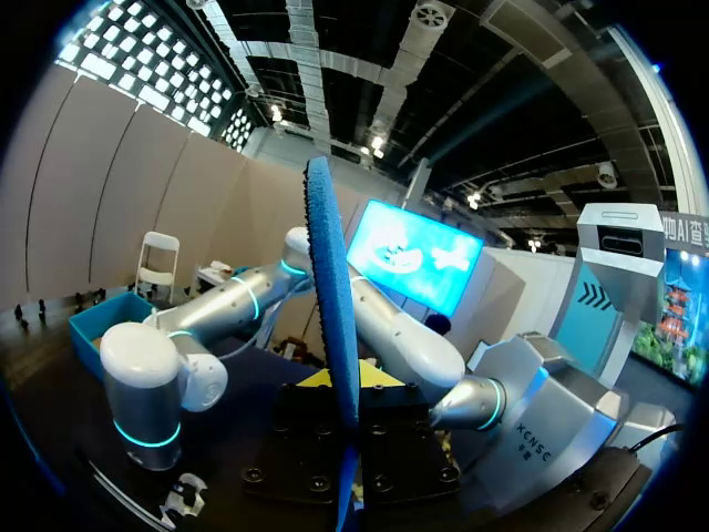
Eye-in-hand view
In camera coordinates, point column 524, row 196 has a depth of 5403 mm.
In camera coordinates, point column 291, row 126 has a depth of 6956 mm.
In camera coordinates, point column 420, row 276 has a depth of 1812 mm.
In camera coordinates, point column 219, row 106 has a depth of 5068 mm.
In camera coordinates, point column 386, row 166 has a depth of 7635 mm.
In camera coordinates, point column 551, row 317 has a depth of 1892 mm.
